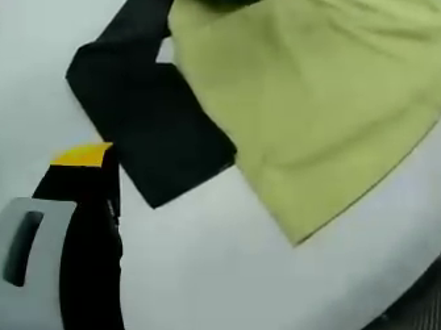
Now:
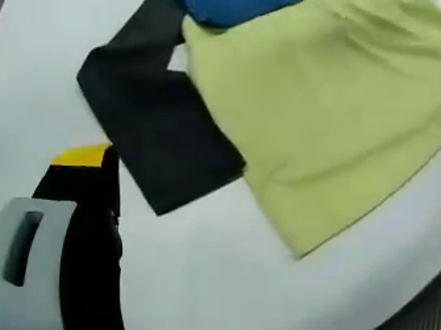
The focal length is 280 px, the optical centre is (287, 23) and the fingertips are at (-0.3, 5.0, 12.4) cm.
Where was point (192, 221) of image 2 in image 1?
[188, 212]
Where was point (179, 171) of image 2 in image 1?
[173, 163]
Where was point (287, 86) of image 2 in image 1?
[275, 72]
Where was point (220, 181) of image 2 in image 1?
[213, 169]
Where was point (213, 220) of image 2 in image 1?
[209, 210]
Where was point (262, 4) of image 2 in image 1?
out of view
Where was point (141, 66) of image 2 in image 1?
[129, 61]
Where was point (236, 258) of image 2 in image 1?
[234, 247]
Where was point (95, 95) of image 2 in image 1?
[85, 93]
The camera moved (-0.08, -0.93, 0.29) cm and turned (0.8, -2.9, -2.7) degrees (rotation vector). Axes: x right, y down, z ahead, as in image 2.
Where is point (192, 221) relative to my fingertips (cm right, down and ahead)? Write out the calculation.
In image 1: (188, 212)
Lens distortion: too large to triangulate
Depth by eye: about 16.3 cm
Right of the camera: about -7.1 cm
Down from the camera: about 15.0 cm
Offset = (right, down, depth) - fingertips = (-7.1, 15.0, 16.3) - (-0.3, 5.0, 12.4) = (-6.8, 10.0, 3.9) cm
Would the fingertips close on that exact spot? no
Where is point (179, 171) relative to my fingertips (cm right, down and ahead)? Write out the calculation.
In image 1: (173, 163)
Lens distortion: too large to triangulate
Depth by eye: about 19.0 cm
Right of the camera: about -8.6 cm
Down from the camera: about 12.0 cm
Offset = (right, down, depth) - fingertips = (-8.6, 12.0, 19.0) - (-0.3, 5.0, 12.4) = (-8.3, 7.0, 6.6) cm
Would the fingertips close on that exact spot? no
